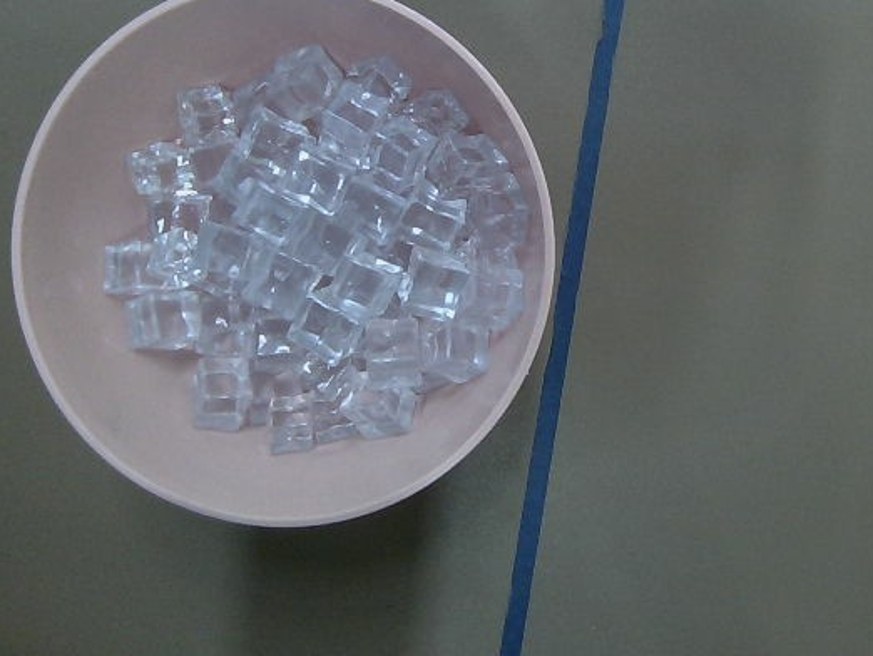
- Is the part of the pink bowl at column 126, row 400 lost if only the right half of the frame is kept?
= yes
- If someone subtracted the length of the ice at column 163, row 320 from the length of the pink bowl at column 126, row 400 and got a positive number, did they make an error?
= no
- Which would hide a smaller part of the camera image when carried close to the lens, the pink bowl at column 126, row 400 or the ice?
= the ice
